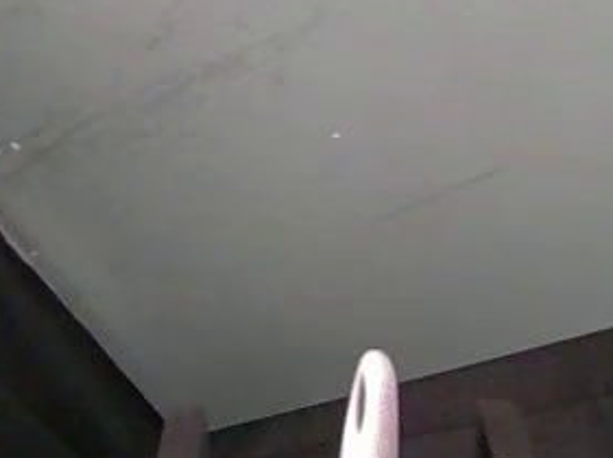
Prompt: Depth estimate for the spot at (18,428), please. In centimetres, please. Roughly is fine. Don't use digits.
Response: Ninety-eight centimetres

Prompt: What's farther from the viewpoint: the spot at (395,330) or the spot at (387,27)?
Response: The spot at (395,330)

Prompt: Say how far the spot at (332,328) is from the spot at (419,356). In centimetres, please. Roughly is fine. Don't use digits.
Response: Nine centimetres

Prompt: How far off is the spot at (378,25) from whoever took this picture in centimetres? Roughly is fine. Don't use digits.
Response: Sixty-eight centimetres

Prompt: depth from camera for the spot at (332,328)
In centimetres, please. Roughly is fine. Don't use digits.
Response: Eighty-nine centimetres

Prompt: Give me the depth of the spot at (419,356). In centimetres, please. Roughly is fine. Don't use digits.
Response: Eighty-eight centimetres

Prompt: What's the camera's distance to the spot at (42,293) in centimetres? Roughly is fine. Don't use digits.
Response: Ninety-five centimetres

